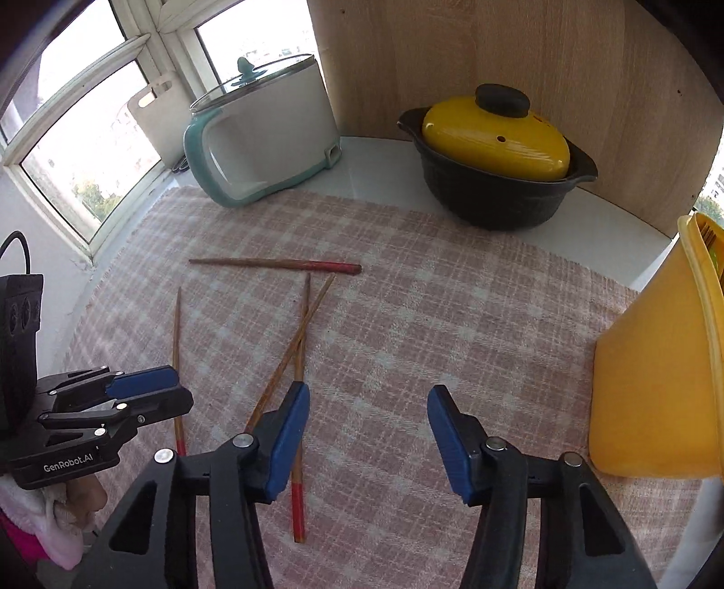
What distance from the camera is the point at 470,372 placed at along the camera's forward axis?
185 mm

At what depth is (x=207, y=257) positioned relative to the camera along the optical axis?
288mm

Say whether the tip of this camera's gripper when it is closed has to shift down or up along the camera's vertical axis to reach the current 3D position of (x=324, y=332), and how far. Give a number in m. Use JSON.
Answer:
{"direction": "up", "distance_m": 0.023}

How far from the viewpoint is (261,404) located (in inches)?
7.84

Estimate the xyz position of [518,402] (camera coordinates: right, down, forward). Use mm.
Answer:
(109, 61, 168)

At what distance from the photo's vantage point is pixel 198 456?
69 mm

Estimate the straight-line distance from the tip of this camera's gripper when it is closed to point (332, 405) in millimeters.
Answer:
72

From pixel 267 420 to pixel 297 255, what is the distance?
19.7 cm

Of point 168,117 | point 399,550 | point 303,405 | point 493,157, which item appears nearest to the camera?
point 303,405

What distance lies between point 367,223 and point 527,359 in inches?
7.46

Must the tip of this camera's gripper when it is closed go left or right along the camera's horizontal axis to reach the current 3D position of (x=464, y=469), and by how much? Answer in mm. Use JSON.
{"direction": "right", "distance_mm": 28}

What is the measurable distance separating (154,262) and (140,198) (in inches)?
12.40

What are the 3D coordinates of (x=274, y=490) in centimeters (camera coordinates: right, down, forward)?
(-2.5, 4.9, 6.4)

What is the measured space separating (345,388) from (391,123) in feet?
1.138

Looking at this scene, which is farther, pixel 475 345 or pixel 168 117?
pixel 168 117

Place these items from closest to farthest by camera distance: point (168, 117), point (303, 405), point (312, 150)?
point (303, 405) → point (312, 150) → point (168, 117)

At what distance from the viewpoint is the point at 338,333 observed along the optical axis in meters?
0.216

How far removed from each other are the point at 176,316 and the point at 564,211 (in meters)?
0.449

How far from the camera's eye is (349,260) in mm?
245

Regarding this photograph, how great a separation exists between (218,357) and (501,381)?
0.768 feet

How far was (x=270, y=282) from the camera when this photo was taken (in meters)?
0.252

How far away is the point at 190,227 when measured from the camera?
327mm

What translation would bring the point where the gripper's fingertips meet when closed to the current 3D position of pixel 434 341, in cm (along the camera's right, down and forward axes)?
(5.1, -1.7, 7.0)

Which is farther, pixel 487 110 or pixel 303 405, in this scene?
pixel 487 110

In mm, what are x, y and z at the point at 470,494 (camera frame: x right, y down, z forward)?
(29, 49, 61)

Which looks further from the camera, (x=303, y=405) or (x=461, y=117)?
(x=461, y=117)

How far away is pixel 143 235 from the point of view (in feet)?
1.187
